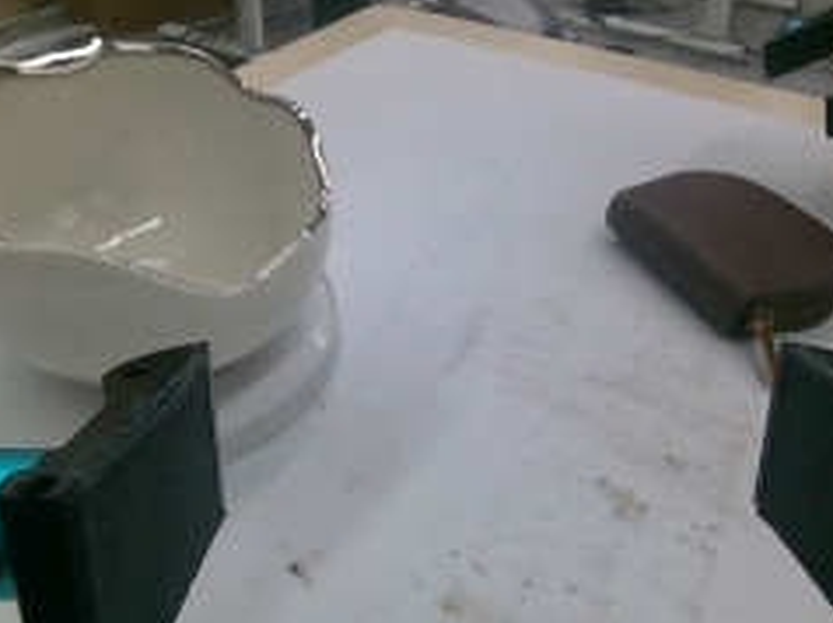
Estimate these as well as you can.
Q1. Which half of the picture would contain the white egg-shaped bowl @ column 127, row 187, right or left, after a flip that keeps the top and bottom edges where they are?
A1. Right.

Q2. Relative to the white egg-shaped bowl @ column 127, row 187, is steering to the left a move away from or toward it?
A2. Toward.

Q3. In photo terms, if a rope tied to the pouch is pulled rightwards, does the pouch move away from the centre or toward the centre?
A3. Away from the centre.

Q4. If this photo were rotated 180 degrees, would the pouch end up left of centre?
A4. Yes.

